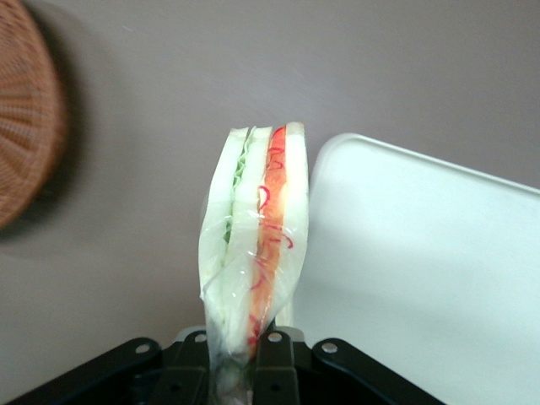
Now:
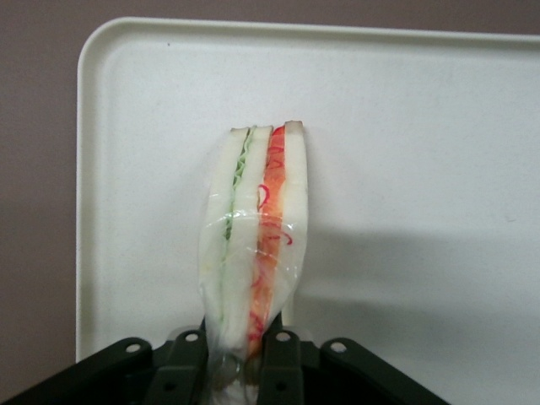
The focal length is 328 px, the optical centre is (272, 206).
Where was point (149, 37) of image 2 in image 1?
[365, 142]
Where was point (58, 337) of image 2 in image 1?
hidden
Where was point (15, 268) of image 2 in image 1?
hidden
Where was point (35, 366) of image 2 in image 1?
hidden
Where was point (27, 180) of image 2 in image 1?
hidden
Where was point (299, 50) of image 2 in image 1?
[454, 173]
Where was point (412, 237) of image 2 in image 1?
[489, 297]
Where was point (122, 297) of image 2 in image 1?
[301, 290]
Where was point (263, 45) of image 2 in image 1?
[433, 165]
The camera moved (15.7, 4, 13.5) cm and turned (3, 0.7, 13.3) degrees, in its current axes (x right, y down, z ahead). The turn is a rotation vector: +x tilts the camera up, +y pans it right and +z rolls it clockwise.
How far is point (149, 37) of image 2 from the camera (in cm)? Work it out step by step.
Match in image 1: (365, 142)
Lens distortion: small
Without the rotation = (365, 142) rotated by (-3, -0.7, -13.3) degrees = (345, 141)
Parallax in x = 345 - 149 = 196 px
Pixels from centre = 345 - 272 = 73 px
Depth = (focal length * move right - pixels from centre * move ahead) / parallax = (328 * 15.7 - 73 * 13.5) / 196 = (5149.6 - 985.5) / 196 = 4164.1 / 196 = 21.2 cm
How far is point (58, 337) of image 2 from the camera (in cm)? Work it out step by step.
Match in image 1: hidden, so can't triangulate
Depth: about 23.8 cm
